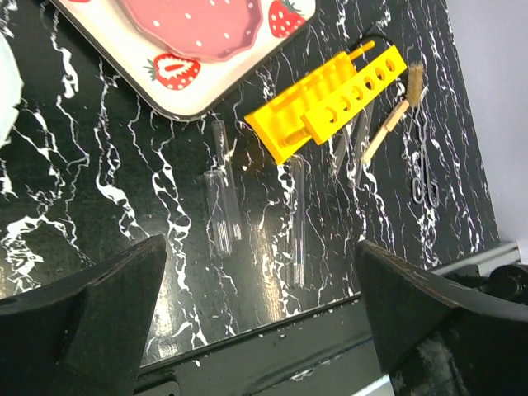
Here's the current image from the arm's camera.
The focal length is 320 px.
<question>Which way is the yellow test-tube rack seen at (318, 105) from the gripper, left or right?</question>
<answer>right</answer>
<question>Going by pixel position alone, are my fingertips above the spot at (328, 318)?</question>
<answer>yes</answer>
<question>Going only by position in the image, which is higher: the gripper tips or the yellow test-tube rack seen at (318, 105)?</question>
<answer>the yellow test-tube rack seen at (318, 105)</answer>
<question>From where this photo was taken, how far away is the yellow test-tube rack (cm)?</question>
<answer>37.0</answer>
